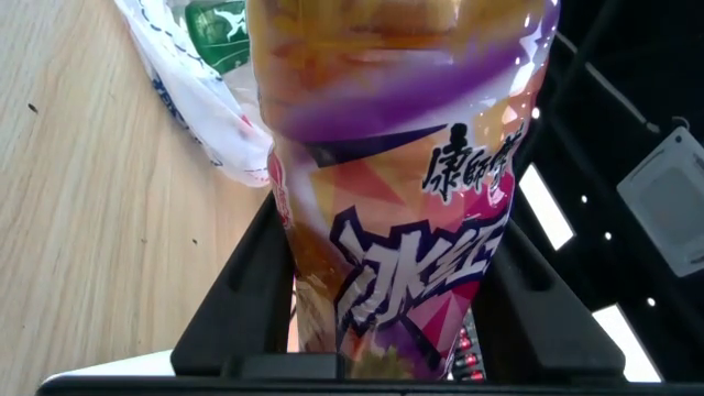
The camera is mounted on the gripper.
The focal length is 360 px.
Can you tell how far the spot at pixel (96, 119) is from the camera? Use a full sentence.
The camera depth at the spot at pixel (96, 119) is 205 millimeters.
Can you tell me whether the spot at pixel (597, 336) or the spot at pixel (141, 185) is closer to the camera? Use a full sentence.
Between the spot at pixel (597, 336) and the spot at pixel (141, 185), the one that comes first in depth is the spot at pixel (597, 336).
Tell me the distance from the camera to the spot at pixel (271, 297). Use a full sentence.
The estimated depth of the spot at pixel (271, 297) from the camera is 81 millimeters.
What depth does the camera see the spot at pixel (167, 314) at? Use a full sentence.
The range from the camera to the spot at pixel (167, 314) is 222 millimeters.
Which of these is closer to the viewer: the spot at pixel (95, 183) or the spot at pixel (32, 116)? Use a full sentence.
Between the spot at pixel (32, 116) and the spot at pixel (95, 183), the nearer to the camera turns out to be the spot at pixel (32, 116).
For the log: distance between the spot at pixel (271, 297) and the spot at pixel (167, 314)? Use a full sentence.
The straight-line distance between the spot at pixel (271, 297) and the spot at pixel (167, 314) is 176 millimeters.
